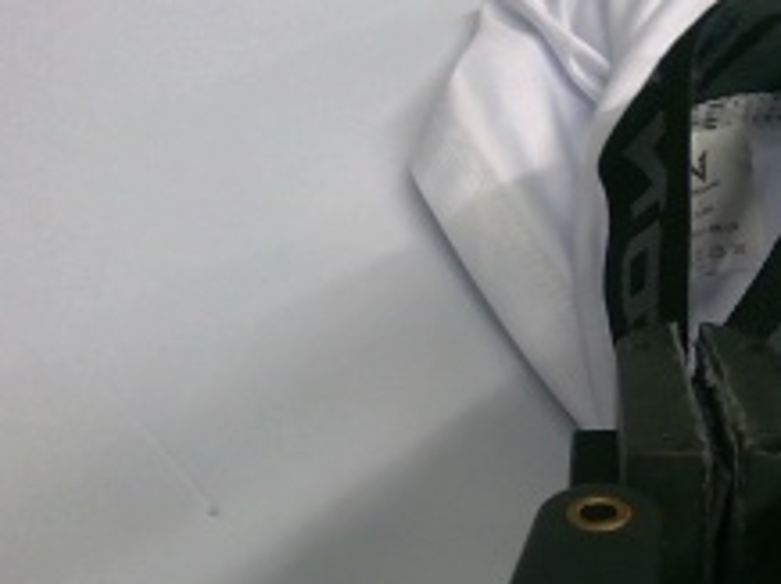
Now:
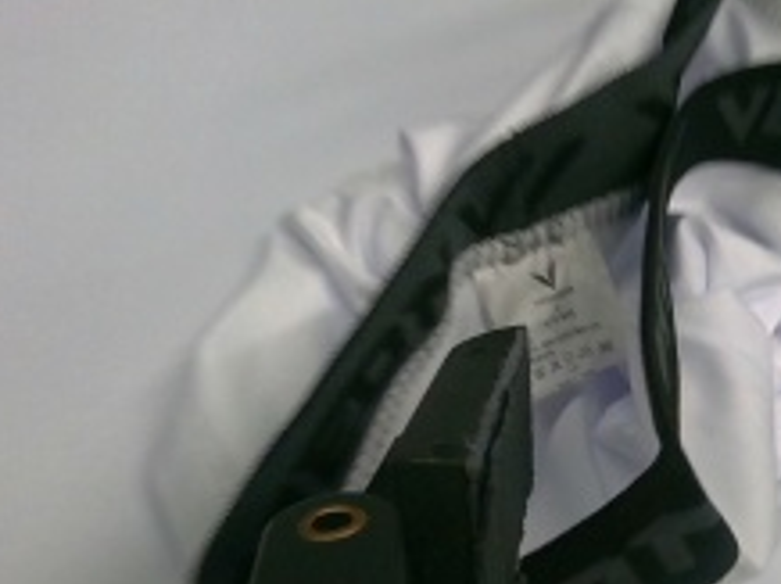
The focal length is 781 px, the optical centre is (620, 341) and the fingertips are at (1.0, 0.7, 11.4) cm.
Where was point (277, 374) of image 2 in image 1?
[516, 112]
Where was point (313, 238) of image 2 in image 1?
[527, 8]
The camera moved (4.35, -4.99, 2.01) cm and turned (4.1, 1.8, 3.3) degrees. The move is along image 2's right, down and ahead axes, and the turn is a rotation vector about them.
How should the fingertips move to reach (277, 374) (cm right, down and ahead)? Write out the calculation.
Same point in image 1: (516, 112)
Lens distortion: small
With the camera's turn undone = (516, 112) rotated by (-4.1, -1.8, -3.3) degrees = (482, 177)
Parallax in x = 482 − 277 = 205 px
Pixels from centre = 482 − 620 = -138 px
Depth = (focal length × move right − pixels from centre × move ahead) ÷ parallax = (781 × 4.35 − (-138) × 2.01) ÷ 205 = (3397.35 − (-277.38)) ÷ 205 = 3674.73 ÷ 205 = 17.9 cm
Right of the camera = (x − centre x) × depth ÷ focal length = (277 − 620) × 17.9 ÷ 781 = -7.9 cm
Down from the camera = (y − centre y) × depth ÷ focal length = (374 − 341) × 17.9 ÷ 781 = 0.8 cm
Offset = (right, down, depth) − fingertips = (-7.9, 0.8, 17.9) − (1.0, 0.7, 11.4) = (-8.9, 0.1, 6.5) cm
Between the fingers? no
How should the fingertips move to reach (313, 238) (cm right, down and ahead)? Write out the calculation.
Same point in image 1: (527, 8)
Lens distortion: small
With the camera's turn undone = (527, 8) rotated by (-4.1, -1.8, -3.3) degrees = (488, 77)
Parallax in x = 488 − 313 = 175 px
Pixels from centre = 488 − 620 = -132 px
Depth = (focal length × move right − pixels from centre × move ahead) ÷ parallax = (781 × 4.35 − (-132) × 2.01) ÷ 175 = (3397.35 − (-265.32)) ÷ 175 = 3662.67 ÷ 175 = 20.9 cm
Right of the camera = (x − centre x) × depth ÷ focal length = (313 − 620) × 20.9 ÷ 781 = -8.2 cm
Down from the camera = (y − centre y) × depth ÷ focal length = (238 − 341) × 20.9 ÷ 781 = -2.8 cm
Offset = (right, down, depth) − fingertips = (-8.2, -2.8, 20.9) − (1.0, 0.7, 11.4) = (-9.2, -3.5, 9.5) cm
Between the fingers? no
